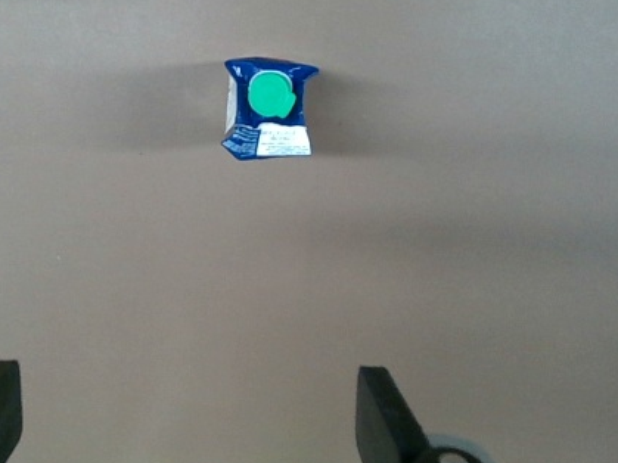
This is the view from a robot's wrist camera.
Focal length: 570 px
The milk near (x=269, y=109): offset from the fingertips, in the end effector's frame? 4.0 centimeters right, 9.2 centimeters up, 24.9 centimeters forward
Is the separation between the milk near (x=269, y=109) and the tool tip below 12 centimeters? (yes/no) No
